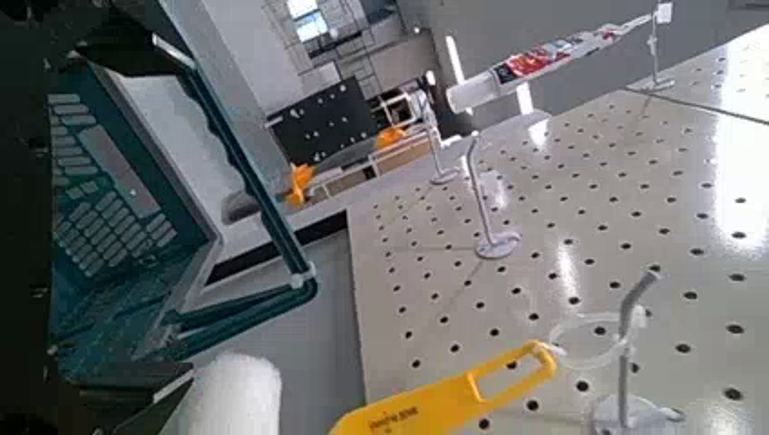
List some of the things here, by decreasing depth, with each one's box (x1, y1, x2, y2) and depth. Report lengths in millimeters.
1. black perforated board: [270, 78, 375, 165], 4468 mm
2. yellow plastic tool: [375, 127, 406, 150], 464 mm
3. yellow plastic tool: [287, 163, 314, 207], 464 mm
4. white cylindrical object: [446, 71, 501, 114], 432 mm
5. toothpaste tube: [448, 14, 651, 112], 427 mm
6. teal plastic basket: [49, 63, 221, 377], 375 mm
7. white cylindrical object: [163, 353, 281, 435], 166 mm
8. yellow plastic tool: [332, 341, 557, 435], 148 mm

